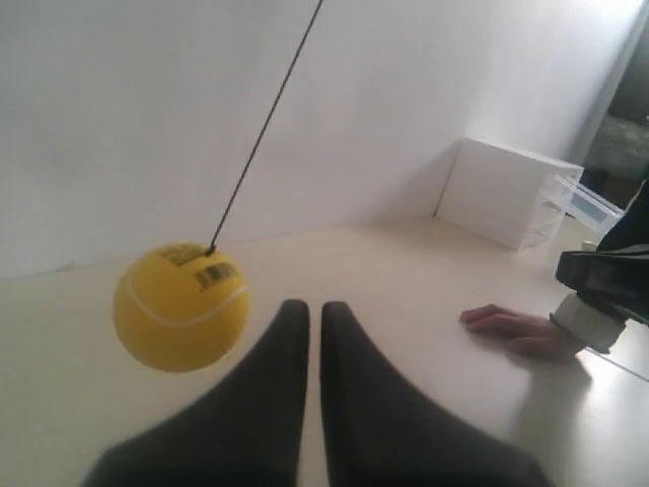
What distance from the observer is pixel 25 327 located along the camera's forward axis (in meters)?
0.492

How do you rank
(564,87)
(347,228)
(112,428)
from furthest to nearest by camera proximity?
(564,87)
(347,228)
(112,428)

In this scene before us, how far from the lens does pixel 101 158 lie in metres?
0.574

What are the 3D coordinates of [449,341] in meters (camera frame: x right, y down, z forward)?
(0.172, 0.163, 0.679)

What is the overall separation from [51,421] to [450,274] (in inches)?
27.62

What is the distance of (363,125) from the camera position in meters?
0.925

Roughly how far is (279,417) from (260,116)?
68.8 cm

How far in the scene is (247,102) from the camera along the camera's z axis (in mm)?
699

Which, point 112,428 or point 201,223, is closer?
point 112,428

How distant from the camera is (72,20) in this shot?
0.494 meters

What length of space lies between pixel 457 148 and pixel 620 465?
875 millimetres

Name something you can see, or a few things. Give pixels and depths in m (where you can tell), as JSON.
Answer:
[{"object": "ball", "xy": [181, 306]}, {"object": "white box", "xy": [513, 192], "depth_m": 1.248}]

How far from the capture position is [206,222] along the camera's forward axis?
0.733 meters

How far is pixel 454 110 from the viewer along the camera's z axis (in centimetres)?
117.5

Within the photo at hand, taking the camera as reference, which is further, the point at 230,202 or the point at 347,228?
the point at 347,228

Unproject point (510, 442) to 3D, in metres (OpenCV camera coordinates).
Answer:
(0.189, 0.223, 0.508)

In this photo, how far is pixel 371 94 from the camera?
906mm

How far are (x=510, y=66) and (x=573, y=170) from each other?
1.027 ft
